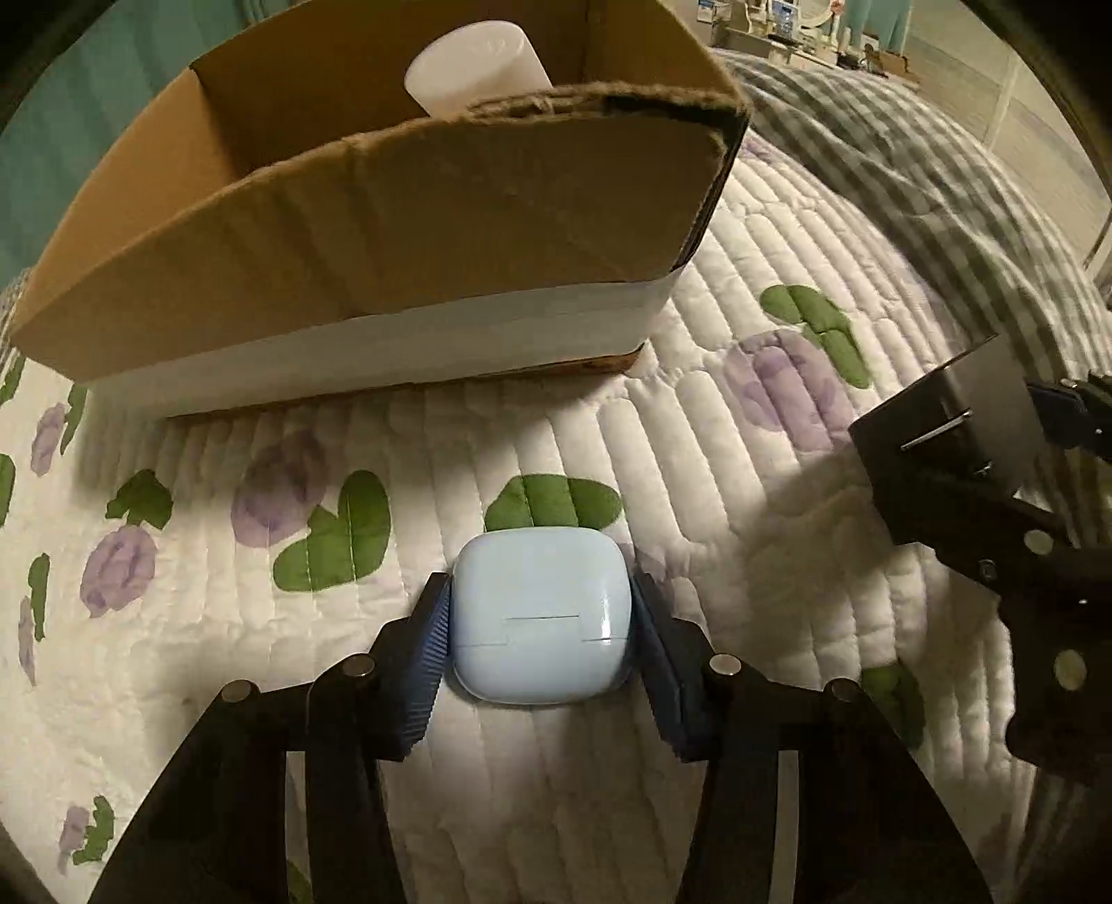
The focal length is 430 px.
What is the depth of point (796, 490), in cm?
11.0
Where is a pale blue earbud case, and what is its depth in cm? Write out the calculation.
Position in the image: (541, 615)
Opposite edges: (450, 617), (631, 617)
Span in the image = 631 − 450 = 181 px
True span ≈ 4.4 cm
Depth = focal length × true span / span in the image = 430 × 4.4 / 181 = 10.5 cm
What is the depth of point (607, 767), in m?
0.09
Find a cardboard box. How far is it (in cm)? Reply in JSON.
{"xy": [416, 230], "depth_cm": 6.6}
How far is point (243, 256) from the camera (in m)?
0.06
